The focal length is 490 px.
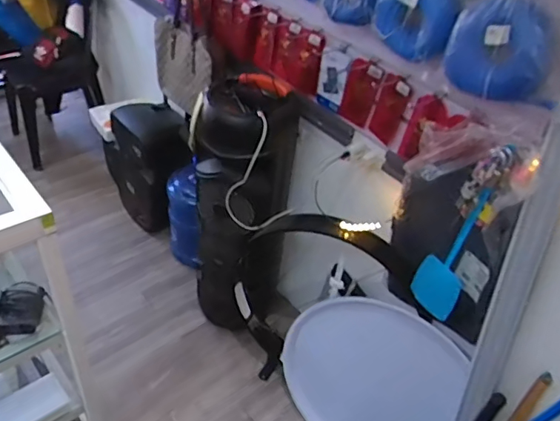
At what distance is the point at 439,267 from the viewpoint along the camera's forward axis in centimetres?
115.2

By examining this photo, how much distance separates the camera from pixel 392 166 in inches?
48.51

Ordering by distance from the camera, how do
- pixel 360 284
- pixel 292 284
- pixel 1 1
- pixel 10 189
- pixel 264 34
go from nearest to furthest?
pixel 10 189 < pixel 264 34 < pixel 360 284 < pixel 292 284 < pixel 1 1

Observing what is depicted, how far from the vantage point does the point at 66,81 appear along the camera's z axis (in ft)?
7.127

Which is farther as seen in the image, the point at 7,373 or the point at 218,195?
the point at 218,195

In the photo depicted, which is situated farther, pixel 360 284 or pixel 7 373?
pixel 360 284

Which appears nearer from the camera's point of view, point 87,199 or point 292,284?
point 292,284

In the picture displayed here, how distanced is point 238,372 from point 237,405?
0.103 meters

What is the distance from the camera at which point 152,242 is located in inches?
78.42

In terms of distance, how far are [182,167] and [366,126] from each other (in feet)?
2.805

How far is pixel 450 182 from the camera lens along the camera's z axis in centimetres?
104.4

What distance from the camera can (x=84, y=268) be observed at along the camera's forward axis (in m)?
1.885

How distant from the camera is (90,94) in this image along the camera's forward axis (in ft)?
7.719

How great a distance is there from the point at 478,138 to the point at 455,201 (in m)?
0.133

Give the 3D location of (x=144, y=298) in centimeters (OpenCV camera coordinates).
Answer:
(-52.4, 34.1, 187.5)

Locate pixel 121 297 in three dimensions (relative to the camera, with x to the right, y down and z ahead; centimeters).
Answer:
(-61.4, 33.7, 186.6)

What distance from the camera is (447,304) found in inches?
46.66

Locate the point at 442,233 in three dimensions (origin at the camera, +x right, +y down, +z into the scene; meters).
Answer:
(0.364, 0.054, 1.124)

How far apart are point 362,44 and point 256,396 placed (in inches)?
43.84

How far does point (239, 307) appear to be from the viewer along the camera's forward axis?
61.54 inches

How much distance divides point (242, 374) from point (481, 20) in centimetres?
123.1

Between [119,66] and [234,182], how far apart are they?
4.068 feet

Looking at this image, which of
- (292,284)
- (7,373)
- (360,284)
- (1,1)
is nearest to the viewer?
(7,373)
